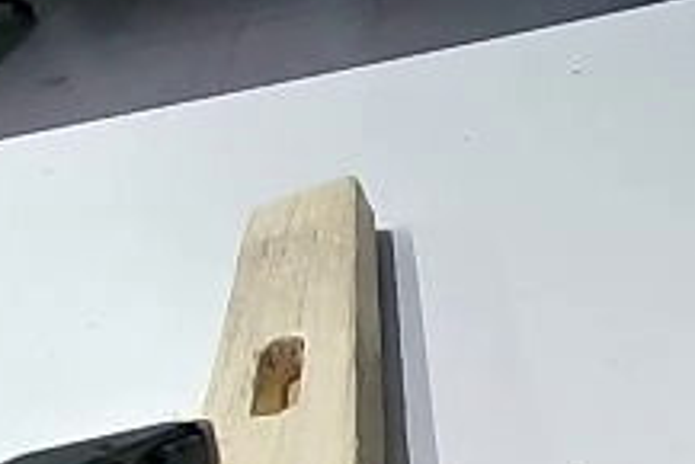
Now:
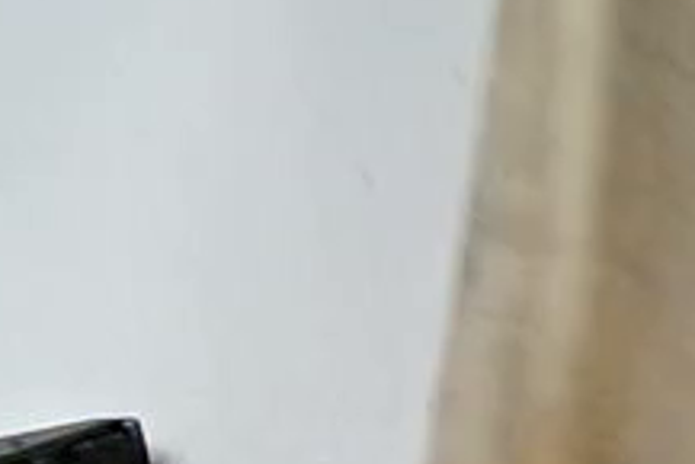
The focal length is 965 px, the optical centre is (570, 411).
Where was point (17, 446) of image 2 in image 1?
on the gripper
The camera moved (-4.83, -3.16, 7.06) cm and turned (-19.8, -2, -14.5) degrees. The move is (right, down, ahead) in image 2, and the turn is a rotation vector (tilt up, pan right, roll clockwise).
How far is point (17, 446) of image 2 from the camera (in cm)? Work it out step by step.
Same point in image 1: it moves with the camera, so can't triangulate
Depth by eye ≈ 7.9 cm
